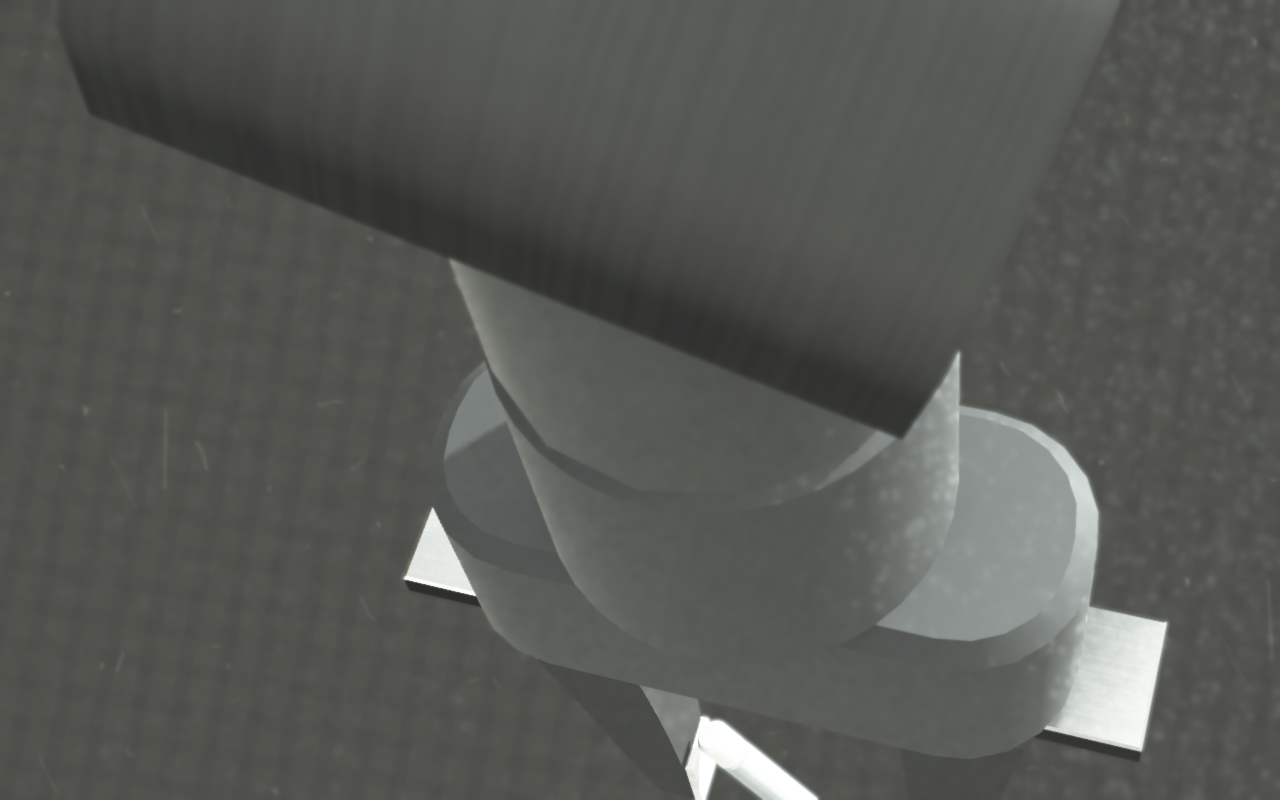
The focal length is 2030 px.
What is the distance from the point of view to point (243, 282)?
1.29 meters

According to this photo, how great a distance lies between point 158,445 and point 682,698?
923mm

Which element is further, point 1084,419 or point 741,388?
point 1084,419

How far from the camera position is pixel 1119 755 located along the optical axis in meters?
0.33

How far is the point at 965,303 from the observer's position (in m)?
0.18

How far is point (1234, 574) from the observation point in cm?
127.5

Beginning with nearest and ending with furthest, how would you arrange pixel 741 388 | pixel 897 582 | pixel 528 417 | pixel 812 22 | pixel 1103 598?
pixel 812 22, pixel 741 388, pixel 528 417, pixel 897 582, pixel 1103 598

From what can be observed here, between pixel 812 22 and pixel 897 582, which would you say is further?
pixel 897 582

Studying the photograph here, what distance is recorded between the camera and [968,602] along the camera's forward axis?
299mm

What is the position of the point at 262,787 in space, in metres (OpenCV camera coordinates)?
(-0.234, 0.240, 1.260)

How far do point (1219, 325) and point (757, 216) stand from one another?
117.3cm

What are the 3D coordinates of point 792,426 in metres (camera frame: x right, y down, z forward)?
(0.018, 0.003, 0.240)

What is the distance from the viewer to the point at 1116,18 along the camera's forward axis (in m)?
1.31

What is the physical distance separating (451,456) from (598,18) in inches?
6.32

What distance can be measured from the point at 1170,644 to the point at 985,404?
188 millimetres

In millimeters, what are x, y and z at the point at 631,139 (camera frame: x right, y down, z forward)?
(-1, -22, 175)

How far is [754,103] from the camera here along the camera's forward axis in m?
0.17

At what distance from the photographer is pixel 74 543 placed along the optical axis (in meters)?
1.28

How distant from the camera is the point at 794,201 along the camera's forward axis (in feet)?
0.57

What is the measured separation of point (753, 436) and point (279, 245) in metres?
1.09

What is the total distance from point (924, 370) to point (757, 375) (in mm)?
21

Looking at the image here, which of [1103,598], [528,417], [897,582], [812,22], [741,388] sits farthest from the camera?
[1103,598]
